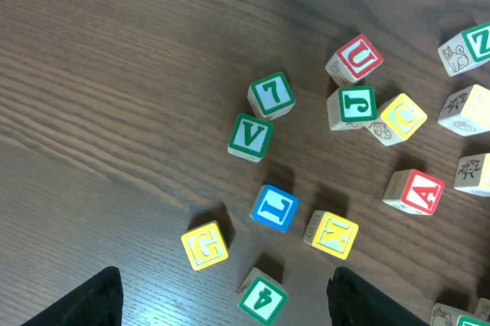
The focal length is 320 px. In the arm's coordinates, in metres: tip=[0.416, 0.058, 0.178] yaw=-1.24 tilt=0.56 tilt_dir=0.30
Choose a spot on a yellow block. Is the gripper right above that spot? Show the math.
Yellow block: pixel (202, 240)
Going straight down, the gripper lands at: (217, 238)
Error right in the picture ~ -0.011 m
Error up in the picture ~ -0.001 m
Picture right, in the arm's axes = (cos(yaw), sin(yaw)) = (cos(-1.24), sin(-1.24)) = (0.325, -0.946)
Picture up, in the arm's axes = (-sin(yaw), cos(yaw)) = (0.946, 0.325)
Move = error right * picture right + error up * picture up = -0.011 * (0.325, -0.946) + (-0.001) * (0.946, 0.325) = (-0.005, 0.010) m
Target = tip + move = (0.416, 0.058) + (-0.005, 0.010) = (0.411, 0.068) m
Length of the move = sqrt((-0.005)**2 + 0.010**2) = 0.011 m
Lined up (within 0.02 m)? 0.011 < 0.02, so yes
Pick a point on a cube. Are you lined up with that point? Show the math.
Cube: pixel (354, 61)
Going straight down, the gripper lands at: (217, 238)
Error right in the picture ~ 0.113 m
Error up in the picture ~ 0.147 m
Picture right, in the arm's axes = (cos(yaw), sin(yaw)) = (cos(-1.24), sin(-1.24)) = (0.325, -0.946)
Picture up, in the arm's axes = (-sin(yaw), cos(yaw)) = (0.946, 0.325)
Move = error right * picture right + error up * picture up = 0.113 * (0.325, -0.946) + 0.147 * (0.946, 0.325) = (0.176, -0.059) m
Target = tip + move = (0.416, 0.058) + (0.176, -0.059) = (0.592, -0.001) m
Length of the move = sqrt(0.176**2 + (-0.059)**2) = 0.186 m
Lined up (within 0.02 m)? 0.186 >= 0.02, so no
